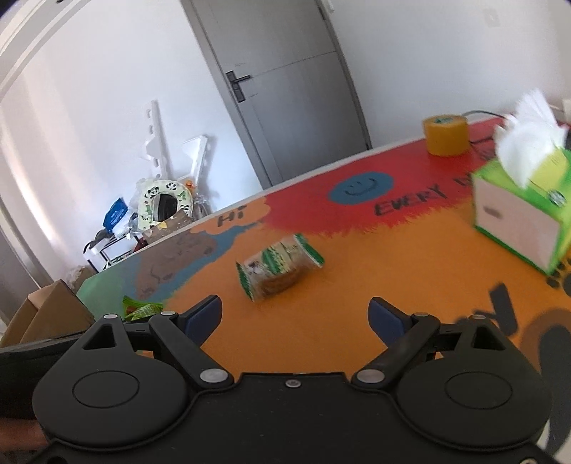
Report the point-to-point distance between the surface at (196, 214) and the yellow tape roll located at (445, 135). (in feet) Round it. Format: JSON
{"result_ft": 5}

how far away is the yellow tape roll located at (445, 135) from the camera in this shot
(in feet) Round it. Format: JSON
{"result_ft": 1}

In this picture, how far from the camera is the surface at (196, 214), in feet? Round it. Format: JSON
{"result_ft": 6}

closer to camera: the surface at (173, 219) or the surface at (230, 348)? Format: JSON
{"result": "surface at (230, 348)"}

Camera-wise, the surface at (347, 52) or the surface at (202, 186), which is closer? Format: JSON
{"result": "surface at (347, 52)"}

